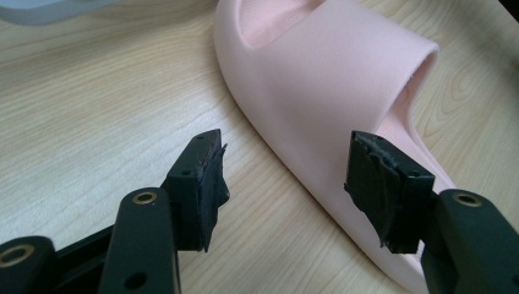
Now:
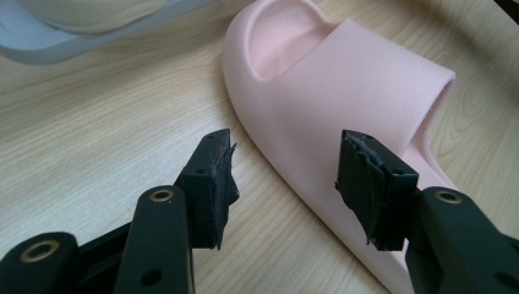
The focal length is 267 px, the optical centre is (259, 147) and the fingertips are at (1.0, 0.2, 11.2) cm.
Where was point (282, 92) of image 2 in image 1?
[270, 60]
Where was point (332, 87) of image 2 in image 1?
[319, 56]
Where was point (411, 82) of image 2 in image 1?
[394, 51]
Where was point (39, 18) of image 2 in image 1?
out of view
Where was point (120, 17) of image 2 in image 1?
out of view
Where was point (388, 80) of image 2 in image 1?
[372, 49]
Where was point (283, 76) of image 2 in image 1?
[272, 44]
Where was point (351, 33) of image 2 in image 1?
[340, 6]
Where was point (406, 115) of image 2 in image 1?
[388, 82]
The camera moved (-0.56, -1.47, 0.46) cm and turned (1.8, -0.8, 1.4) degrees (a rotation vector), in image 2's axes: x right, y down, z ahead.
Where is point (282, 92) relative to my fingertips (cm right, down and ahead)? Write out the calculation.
Same point in image 1: (270, 60)
Lens distortion: small
Corrected for the turn = (270, 60) rotated by (-1.8, 0.8, -1.4) degrees = (272, 69)
Disparity in y = 69 - 92 = -23 px
Pixels from centre = 69 - 147 = -78 px
Depth = (focal length * move down - pixels from centre * move ahead) / disparity = (267 * (-1.47) - (-78) * 0.46) / (-23) = (-392.49 - (-35.88)) / (-23) = -356.61 / (-23) = 15.5 cm
Right of the camera = (x - centre x) * depth / focal length = (282 - 259) * 15.5 / 267 = 1.3 cm
Down from the camera = (y - centre y) * depth / focal length = (92 - 147) * 15.5 / 267 = -3.2 cm
Offset = (right, down, depth) - fingertips = (1.3, -3.2, 15.5) - (1.0, 0.2, 11.2) = (0.3, -3.4, 4.3) cm
Between the fingers? no
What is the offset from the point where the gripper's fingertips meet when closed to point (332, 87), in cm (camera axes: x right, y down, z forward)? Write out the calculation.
Same point in image 1: (319, 56)
Lens distortion: small
Corrected for the turn = (319, 56) rotated by (-1.8, 0.8, -1.4) degrees = (320, 64)
Disparity in y = 64 - 87 = -23 px
Pixels from centre = 64 - 147 = -83 px
Depth = (focal length * move down - pixels from centre * move ahead) / disparity = (267 * (-1.47) - (-83) * 0.46) / (-23) = (-392.49 - (-38.18)) / (-23) = -354.31 / (-23) = 15.4 cm
Right of the camera = (x - centre x) * depth / focal length = (332 - 259) * 15.4 / 267 = 4.2 cm
Down from the camera = (y - centre y) * depth / focal length = (87 - 147) * 15.4 / 267 = -3.5 cm
Offset = (right, down, depth) - fingertips = (4.2, -3.5, 15.4) - (1.0, 0.2, 11.2) = (3.2, -3.7, 4.2) cm
Between the fingers? no
